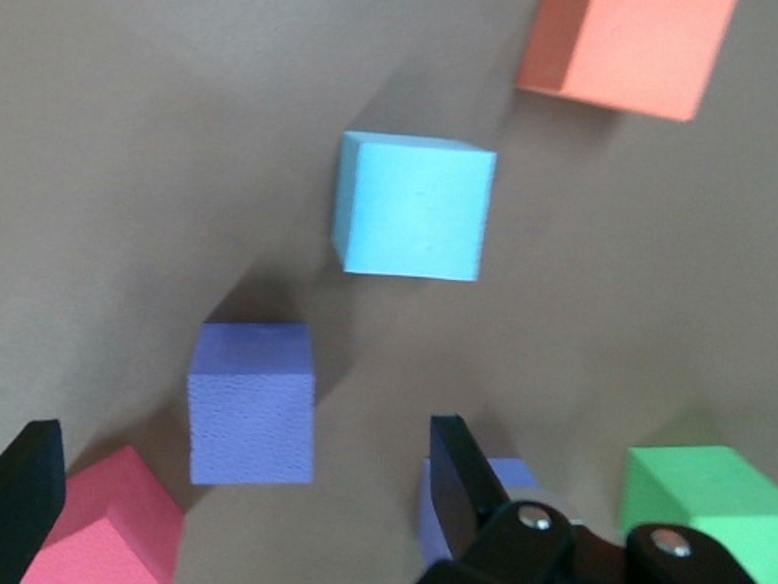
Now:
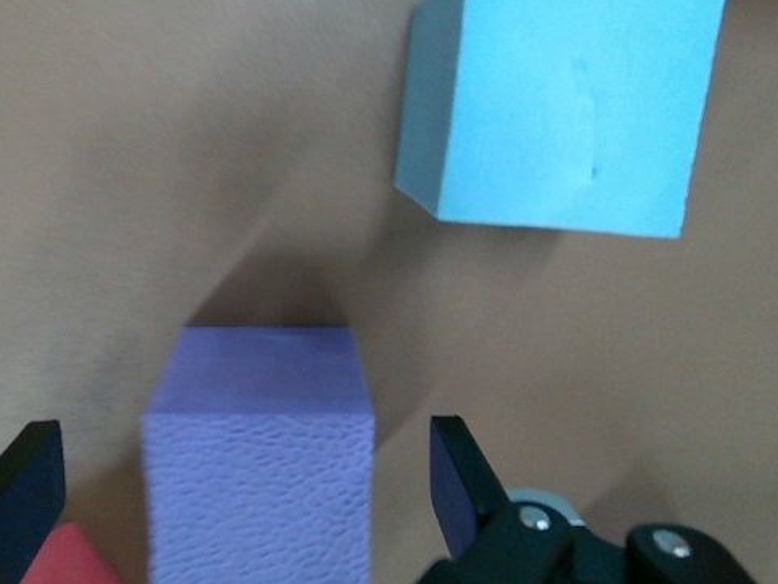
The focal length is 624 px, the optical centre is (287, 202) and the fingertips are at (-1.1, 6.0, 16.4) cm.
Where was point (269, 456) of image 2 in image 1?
[256, 397]
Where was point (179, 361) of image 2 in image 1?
[202, 344]
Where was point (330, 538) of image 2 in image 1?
[289, 442]
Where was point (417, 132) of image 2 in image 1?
[341, 214]
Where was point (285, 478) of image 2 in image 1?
[265, 409]
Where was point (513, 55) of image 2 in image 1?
[384, 187]
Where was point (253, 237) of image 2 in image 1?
[246, 269]
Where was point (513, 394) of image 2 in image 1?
[407, 364]
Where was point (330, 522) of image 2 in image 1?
[289, 433]
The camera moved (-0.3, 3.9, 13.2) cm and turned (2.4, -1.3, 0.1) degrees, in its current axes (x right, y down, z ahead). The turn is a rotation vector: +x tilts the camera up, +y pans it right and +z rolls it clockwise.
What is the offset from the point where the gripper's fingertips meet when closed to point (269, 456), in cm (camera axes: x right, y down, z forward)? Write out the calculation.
Match in image 1: (256, 397)
Lens distortion: small, but the parallax is too slight for a reliable depth
Estimated depth ≈ 16.0 cm
Right of the camera = (x - centre x) * depth / focal length = (269 - 287) * 16.0 / 624 = -0.5 cm
Down from the camera = (y - centre y) * depth / focal length = (456 - 202) * 16.0 / 624 = 6.5 cm
From the fingertips = (right, down, depth) - fingertips = (-0.5, 6.5, 16.0) - (-1.1, 6.0, 16.4) = (0.6, 0.5, -0.4) cm
If I closed now, would that point be between the fingertips? yes
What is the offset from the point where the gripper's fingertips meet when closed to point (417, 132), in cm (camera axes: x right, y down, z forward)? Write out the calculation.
Match in image 1: (341, 214)
Lens distortion: small
With the camera's turn undone = (341, 214) rotated by (-2.4, 1.3, -0.1) degrees = (355, 240)
Disparity in y = 240 - 132 = 108 px
Pixels from centre = 240 - 202 = 38 px
Depth = (focal length * move down - pixels from centre * move ahead) / disparity = (624 * 3.9 - 38 * 13.2) / 108 = (2433.6 - 501.6) / 108 = 1932 / 108 = 17.9 cm
Right of the camera = (x - centre x) * depth / focal length = (417 - 287) * 17.9 / 624 = 3.7 cm
Down from the camera = (y - centre y) * depth / focal length = (132 - 202) * 17.9 / 624 = -2.0 cm
From the fingertips = (right, down, depth) - fingertips = (3.7, -2.0, 17.9) - (-1.1, 6.0, 16.4) = (4.8, -8.0, 1.5) cm
If I closed now, would that point be between the fingertips? no
